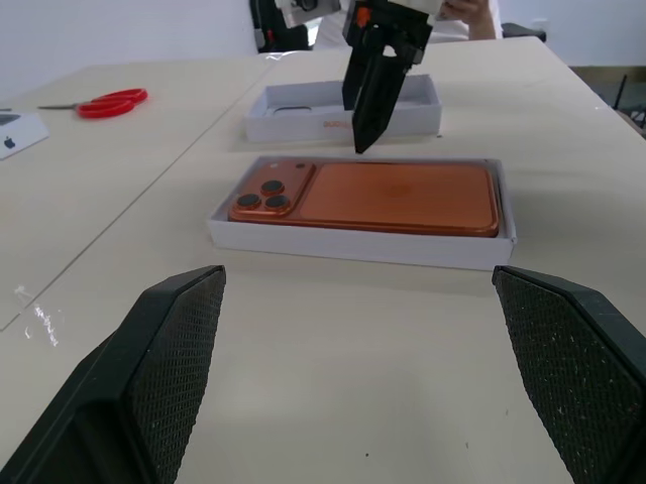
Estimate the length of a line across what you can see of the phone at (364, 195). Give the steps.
Physical span ≈ 15.9 cm
Opposite edges: (239, 191), (495, 200)
Apparent span = sqrt((495 - 239)^2 + (200 - 191)^2) = 256 px
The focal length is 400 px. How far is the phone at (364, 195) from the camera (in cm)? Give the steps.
Distance = focal length * physical span / apparent span = 400 * 15.9 / 256 = 24.8 cm
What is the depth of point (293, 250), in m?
0.244
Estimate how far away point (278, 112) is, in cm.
43.3
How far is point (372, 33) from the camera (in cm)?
27.5
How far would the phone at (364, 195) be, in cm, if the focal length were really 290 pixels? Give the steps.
Distance = focal length * physical span / apparent span = 290 * 15.9 / 256 = 18.0 cm
